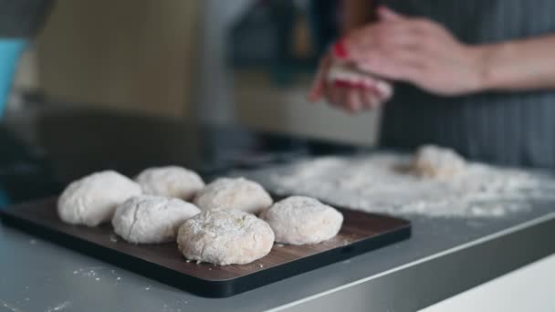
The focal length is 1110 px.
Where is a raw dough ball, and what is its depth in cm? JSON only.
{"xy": [225, 237], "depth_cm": 86.4}
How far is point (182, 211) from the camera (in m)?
0.927
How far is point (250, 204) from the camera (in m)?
0.971
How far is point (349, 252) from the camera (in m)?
0.924
